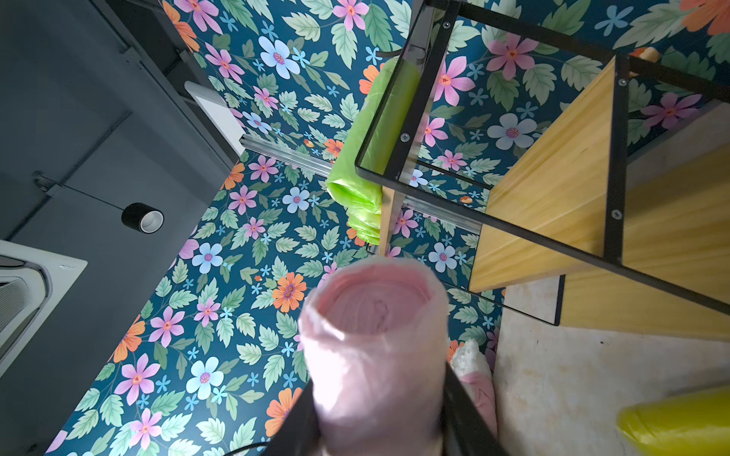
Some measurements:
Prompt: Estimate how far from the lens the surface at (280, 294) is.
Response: 71.5 centimetres

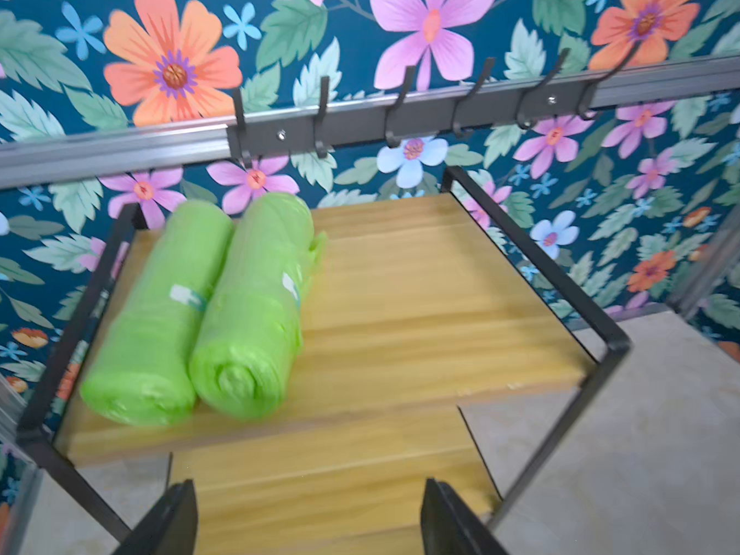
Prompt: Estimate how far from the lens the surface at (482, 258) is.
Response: 29.1 centimetres

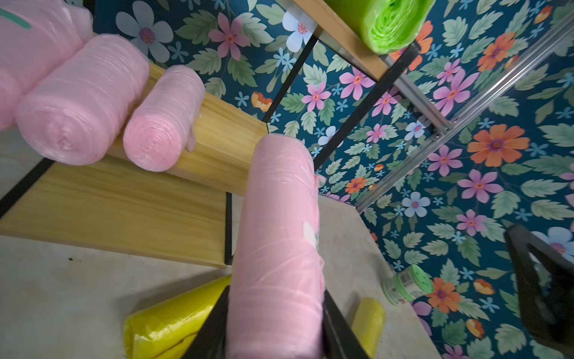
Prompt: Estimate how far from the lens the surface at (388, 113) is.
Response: 60.6 centimetres

